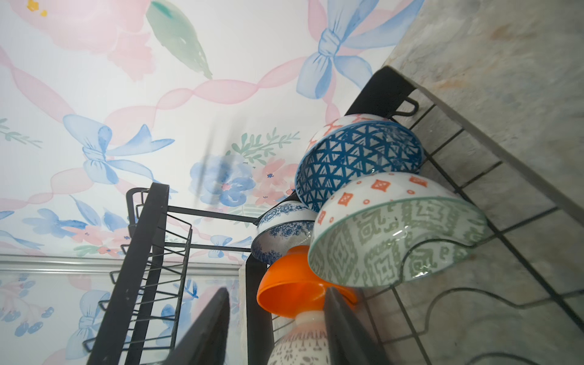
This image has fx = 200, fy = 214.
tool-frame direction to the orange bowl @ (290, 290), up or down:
down
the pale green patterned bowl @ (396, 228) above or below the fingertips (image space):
above
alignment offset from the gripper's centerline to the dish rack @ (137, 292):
11.1 cm to the left and 6.1 cm down
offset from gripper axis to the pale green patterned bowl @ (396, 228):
11.7 cm to the right and 3.7 cm down
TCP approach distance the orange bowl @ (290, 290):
11.5 cm
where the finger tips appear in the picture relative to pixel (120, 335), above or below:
above
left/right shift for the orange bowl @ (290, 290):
2.1 cm to the right
